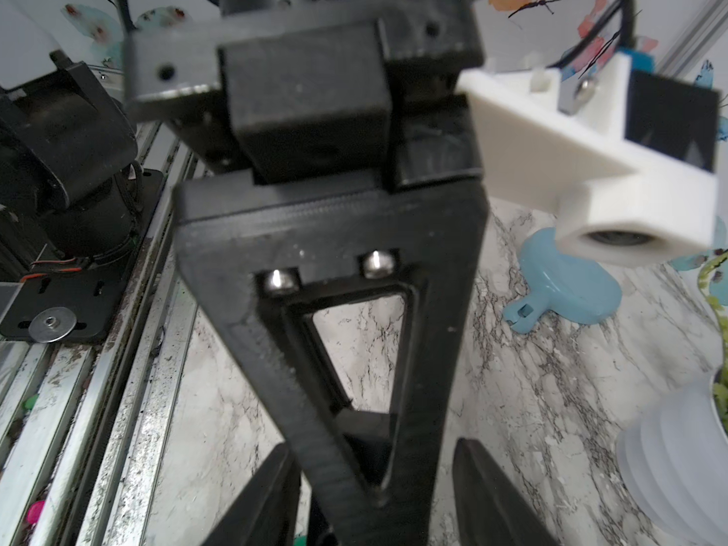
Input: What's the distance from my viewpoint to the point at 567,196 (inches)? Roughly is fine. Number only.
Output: 4
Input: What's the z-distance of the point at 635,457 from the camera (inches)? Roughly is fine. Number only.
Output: 12
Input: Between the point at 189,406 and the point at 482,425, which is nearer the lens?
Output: point at 189,406
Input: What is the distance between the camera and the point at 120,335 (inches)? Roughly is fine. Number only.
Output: 11
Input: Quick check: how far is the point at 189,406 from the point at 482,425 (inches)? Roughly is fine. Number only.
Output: 10
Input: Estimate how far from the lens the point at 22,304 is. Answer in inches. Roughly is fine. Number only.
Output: 11
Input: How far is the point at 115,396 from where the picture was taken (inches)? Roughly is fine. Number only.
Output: 11
